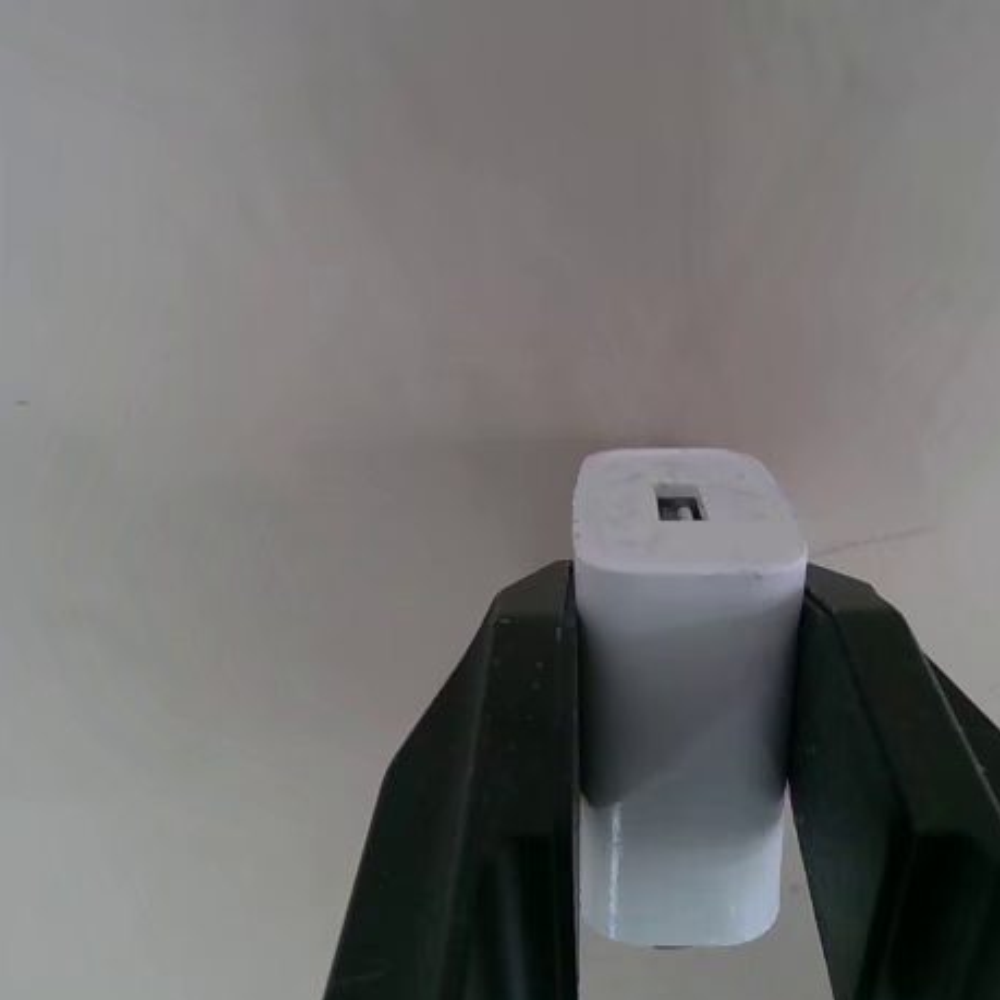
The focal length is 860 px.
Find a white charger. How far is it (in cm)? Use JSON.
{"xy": [687, 534], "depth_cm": 8.3}
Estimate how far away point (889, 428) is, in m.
0.11
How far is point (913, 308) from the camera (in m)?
0.10
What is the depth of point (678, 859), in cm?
8.9
